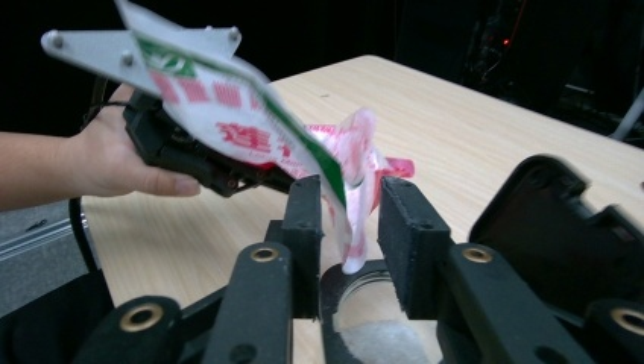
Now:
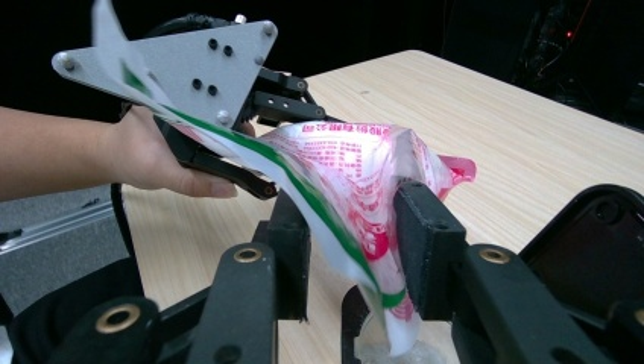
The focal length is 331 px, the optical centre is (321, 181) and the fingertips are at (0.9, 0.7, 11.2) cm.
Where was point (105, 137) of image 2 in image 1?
[64, 147]
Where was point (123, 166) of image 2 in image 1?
[85, 168]
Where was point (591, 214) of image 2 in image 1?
[528, 182]
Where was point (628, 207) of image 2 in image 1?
[556, 172]
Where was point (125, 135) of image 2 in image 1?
[88, 140]
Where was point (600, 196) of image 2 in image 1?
[535, 166]
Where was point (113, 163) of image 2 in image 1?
[72, 168]
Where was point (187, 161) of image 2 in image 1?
[153, 156]
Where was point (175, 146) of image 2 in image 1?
[142, 143]
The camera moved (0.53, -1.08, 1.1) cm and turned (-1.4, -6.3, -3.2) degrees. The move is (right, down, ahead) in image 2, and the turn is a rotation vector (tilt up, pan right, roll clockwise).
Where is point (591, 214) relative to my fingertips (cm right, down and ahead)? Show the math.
In image 1: (528, 182)
Lens distortion: small
Without the rotation = (528, 182) rotated by (1.4, 6.3, 3.2) degrees = (582, 187)
Disparity in y = 187 − 214 = -27 px
Pixels from centre = 187 − 181 = 6 px
Depth = (focal length × move down − pixels from centre × move ahead) / disparity = (331 × (-1.08) − 6 × 1.1) / (-27) = (-357.48 − 6.6) / (-27) = -364.08 / (-27) = 13.5 cm
Right of the camera = (x − centre x) × depth / focal length = (591 − 321) × 13.5 / 331 = 11.0 cm
Down from the camera = (y − centre y) × depth / focal length = (214 − 181) × 13.5 / 331 = 1.3 cm
Offset = (right, down, depth) − fingertips = (11.0, 1.3, 13.5) − (0.9, 0.7, 11.2) = (10.1, 0.6, 2.3) cm
Would the fingertips close on that exact spot? no
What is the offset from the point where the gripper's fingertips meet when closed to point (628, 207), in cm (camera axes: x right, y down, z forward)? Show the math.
In image 1: (556, 172)
Lens distortion: small
Without the rotation = (556, 172) rotated by (1.4, 6.3, 3.2) degrees = (616, 178)
Disparity in y = 178 − 207 = -29 px
Pixels from centre = 178 − 181 = -3 px
Depth = (focal length × move down − pixels from centre × move ahead) / disparity = (331 × (-1.08) − (-3) × 1.1) / (-29) = (-357.48 − (-3.3)) / (-29) = -354.18 / (-29) = 12.2 cm
Right of the camera = (x − centre x) × depth / focal length = (628 − 321) × 12.2 / 331 = 11.3 cm
Down from the camera = (y − centre y) × depth / focal length = (207 − 181) × 12.2 / 331 = 1.0 cm
Offset = (right, down, depth) − fingertips = (11.3, 1.0, 12.2) − (0.9, 0.7, 11.2) = (10.4, 0.3, 1.0) cm
Would the fingertips close on that exact spot? no
